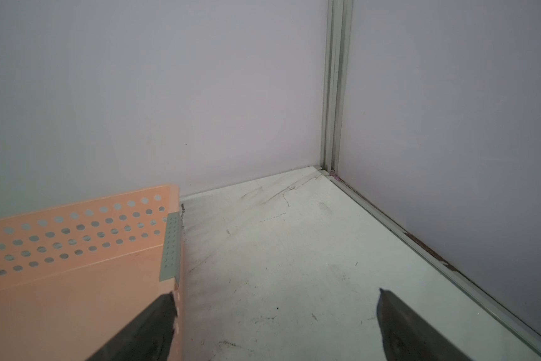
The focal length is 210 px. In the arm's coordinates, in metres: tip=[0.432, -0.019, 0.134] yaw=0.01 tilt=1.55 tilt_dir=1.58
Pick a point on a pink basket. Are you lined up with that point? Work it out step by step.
Pink basket: pixel (73, 293)
Spot straight below the gripper: below the image
Error right in the image ≈ -0.227 m
Error up in the image ≈ 0.094 m
Image right, in the arm's axes = (cos(yaw), sin(yaw)) = (cos(0.01), sin(0.01)) = (1.000, 0.010)
Image up, in the arm's axes = (-sin(yaw), cos(yaw)) = (-0.010, 1.000)
Move = error right × image right + error up × image up = -0.227 × (1.000, 0.010) + 0.094 × (-0.010, 1.000) = (-0.228, 0.092) m
Goal = tip + move = (0.432, -0.019) + (-0.228, 0.092) = (0.204, 0.073) m
Distance to move = √((-0.228)² + 0.092²) = 0.246 m
Lined up (within 0.02 m)? 0.246 ≥ 0.02, so no
